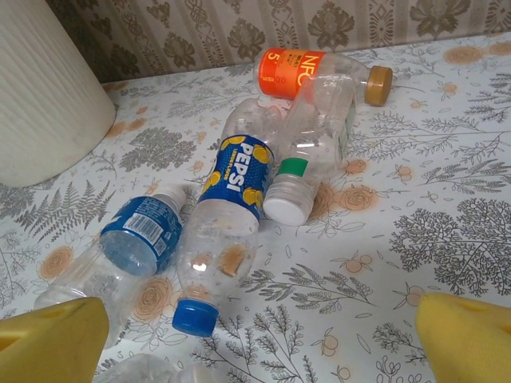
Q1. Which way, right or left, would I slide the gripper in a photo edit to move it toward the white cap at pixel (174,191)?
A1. left

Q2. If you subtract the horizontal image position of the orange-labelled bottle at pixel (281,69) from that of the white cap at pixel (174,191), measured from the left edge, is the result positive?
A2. no

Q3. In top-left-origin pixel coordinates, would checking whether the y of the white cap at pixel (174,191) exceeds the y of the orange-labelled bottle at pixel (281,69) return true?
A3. yes

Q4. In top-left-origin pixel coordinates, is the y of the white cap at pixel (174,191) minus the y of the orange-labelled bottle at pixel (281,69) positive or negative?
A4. positive

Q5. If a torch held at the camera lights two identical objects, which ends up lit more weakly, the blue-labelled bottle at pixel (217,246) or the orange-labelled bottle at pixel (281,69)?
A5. the orange-labelled bottle

